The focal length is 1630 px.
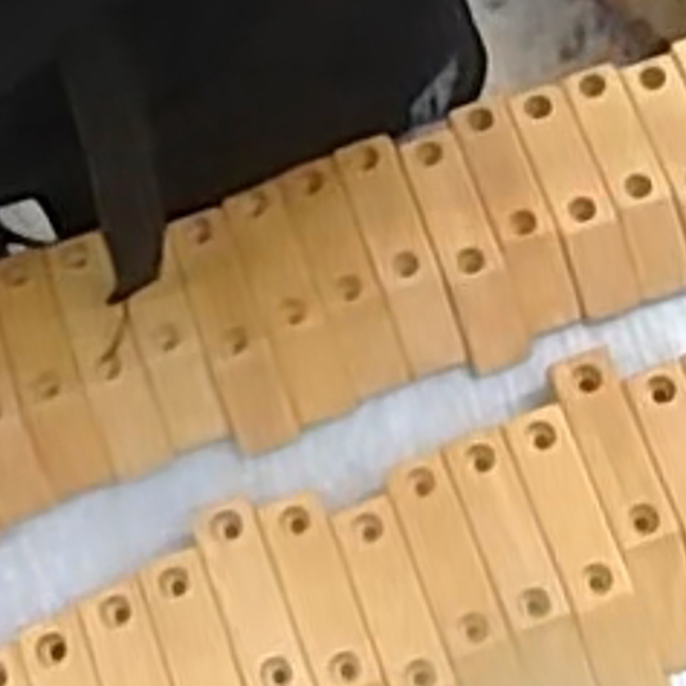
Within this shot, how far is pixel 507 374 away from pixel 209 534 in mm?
136

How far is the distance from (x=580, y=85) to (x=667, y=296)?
0.324 ft

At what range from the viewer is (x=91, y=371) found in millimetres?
664

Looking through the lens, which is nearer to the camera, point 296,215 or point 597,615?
point 597,615

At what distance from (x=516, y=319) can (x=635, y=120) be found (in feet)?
0.330

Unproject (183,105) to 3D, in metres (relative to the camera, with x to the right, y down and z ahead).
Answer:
(-0.053, -0.080, 0.561)

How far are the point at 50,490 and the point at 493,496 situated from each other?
179 mm

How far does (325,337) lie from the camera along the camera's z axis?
0.666 metres

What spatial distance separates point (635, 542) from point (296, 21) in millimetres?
233

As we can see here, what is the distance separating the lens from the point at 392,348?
66.4 cm

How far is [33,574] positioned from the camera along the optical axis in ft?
2.172

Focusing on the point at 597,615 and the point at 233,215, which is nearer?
the point at 597,615

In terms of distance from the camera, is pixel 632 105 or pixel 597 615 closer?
pixel 597 615

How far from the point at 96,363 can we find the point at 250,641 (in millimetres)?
129

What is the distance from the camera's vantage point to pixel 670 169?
0.668 metres

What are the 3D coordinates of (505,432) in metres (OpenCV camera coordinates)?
(0.064, 0.035, 0.639)

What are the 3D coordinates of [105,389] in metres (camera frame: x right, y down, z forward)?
(-0.094, 0.019, 0.663)

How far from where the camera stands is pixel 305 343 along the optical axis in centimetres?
66.5

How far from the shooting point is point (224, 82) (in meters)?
0.578

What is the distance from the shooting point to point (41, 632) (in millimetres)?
634

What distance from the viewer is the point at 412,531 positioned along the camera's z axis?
629mm
